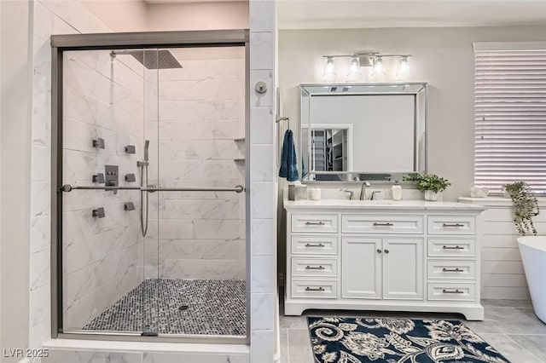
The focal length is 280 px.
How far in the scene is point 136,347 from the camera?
1562 millimetres

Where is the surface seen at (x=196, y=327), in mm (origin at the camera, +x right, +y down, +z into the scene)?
(-467, 896, 1718)

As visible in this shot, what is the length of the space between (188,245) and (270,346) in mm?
1029

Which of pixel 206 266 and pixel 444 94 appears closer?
pixel 206 266

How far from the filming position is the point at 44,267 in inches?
63.1

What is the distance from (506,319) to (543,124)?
1866mm

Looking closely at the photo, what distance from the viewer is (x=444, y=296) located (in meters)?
2.18

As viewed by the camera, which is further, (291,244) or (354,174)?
(354,174)

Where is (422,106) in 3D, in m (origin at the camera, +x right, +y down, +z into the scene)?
(1.45, -0.72, 2.72)

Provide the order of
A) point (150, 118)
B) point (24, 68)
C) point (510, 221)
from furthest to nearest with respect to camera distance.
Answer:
1. point (510, 221)
2. point (150, 118)
3. point (24, 68)

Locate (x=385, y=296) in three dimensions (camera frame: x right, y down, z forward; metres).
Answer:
(0.89, 0.91, 2.22)

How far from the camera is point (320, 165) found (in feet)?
9.15

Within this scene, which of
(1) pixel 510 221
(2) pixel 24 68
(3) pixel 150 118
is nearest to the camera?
(2) pixel 24 68

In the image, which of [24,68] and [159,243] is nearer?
[24,68]

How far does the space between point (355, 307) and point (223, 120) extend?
1.76 meters

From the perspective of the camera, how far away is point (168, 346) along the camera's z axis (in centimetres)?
156

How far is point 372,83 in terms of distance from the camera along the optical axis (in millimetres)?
2736

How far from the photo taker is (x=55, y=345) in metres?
1.58

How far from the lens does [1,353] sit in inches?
53.6

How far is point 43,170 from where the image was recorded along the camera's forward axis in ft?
5.26

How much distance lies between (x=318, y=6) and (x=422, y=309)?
2.66m

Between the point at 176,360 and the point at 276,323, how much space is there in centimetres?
62

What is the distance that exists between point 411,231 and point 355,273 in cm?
55
